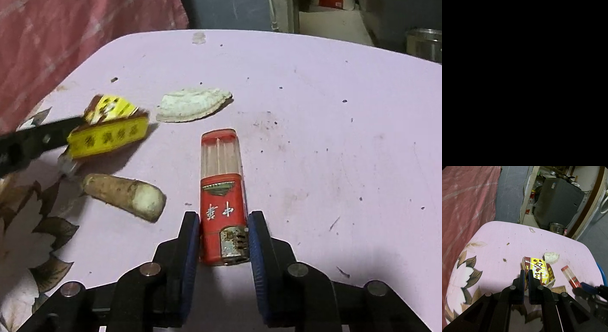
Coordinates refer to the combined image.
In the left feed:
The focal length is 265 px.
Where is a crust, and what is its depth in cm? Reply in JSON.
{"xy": [194, 104], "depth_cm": 19.2}
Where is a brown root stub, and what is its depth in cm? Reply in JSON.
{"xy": [123, 193], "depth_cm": 14.0}
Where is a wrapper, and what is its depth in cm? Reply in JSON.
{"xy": [110, 128], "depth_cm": 15.5}
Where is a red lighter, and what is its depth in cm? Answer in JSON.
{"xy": [223, 194], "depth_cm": 13.2}
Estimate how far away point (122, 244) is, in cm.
13.4
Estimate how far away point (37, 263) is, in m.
0.130
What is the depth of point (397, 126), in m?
0.146
